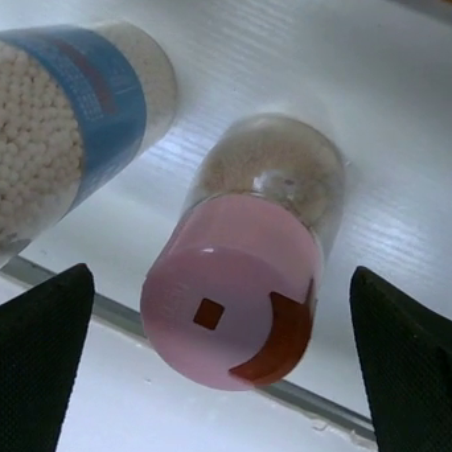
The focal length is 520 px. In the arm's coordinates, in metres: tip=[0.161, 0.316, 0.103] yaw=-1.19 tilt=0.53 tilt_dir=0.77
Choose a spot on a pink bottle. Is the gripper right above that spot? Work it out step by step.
Pink bottle: at (230, 287)
Spot straight below the gripper: (220, 277)
Offset right in the picture ~ 0.007 m
Offset up in the picture ~ 0.006 m
Picture right, in the arm's axes = (cos(yaw), sin(yaw)) = (cos(-1.19), sin(-1.19)) = (0.372, -0.928)
Picture up, in the arm's axes = (-sin(yaw), cos(yaw)) = (0.928, 0.372)
Move = offset right * picture right + offset up * picture up = 0.007 * (0.372, -0.928) + 0.006 * (0.928, 0.372) = (0.008, -0.004) m
New position = tip + move = (0.161, 0.316) + (0.008, -0.004) = (0.169, 0.312) m
Length of the move = sqrt(0.008**2 + (-0.004)**2) = 0.009 m
Lined up (within 0.02 m)? 0.009 < 0.02, so yes
